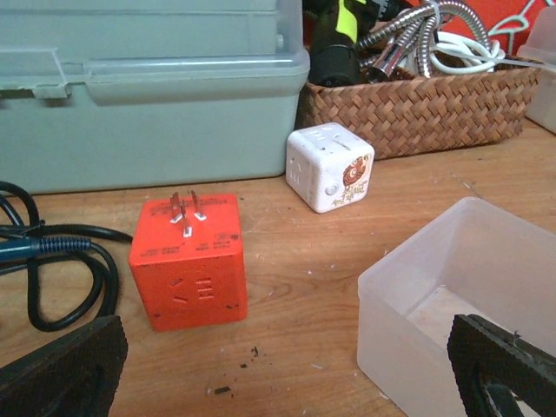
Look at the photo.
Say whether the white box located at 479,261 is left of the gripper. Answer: No.
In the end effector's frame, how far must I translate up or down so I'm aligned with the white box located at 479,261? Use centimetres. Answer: Down by 4.4 cm.
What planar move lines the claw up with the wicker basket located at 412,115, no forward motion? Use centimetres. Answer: Right by 12.5 cm; up by 1.4 cm.
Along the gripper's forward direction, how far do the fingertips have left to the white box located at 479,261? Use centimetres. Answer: Around 10.3 cm.
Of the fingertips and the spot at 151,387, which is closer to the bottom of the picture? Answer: The spot at 151,387.
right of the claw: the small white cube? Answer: Yes.
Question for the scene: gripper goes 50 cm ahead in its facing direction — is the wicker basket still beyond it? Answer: No.
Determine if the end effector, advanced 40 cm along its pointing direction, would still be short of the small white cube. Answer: No.
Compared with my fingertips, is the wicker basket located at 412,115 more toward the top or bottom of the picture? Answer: Top.
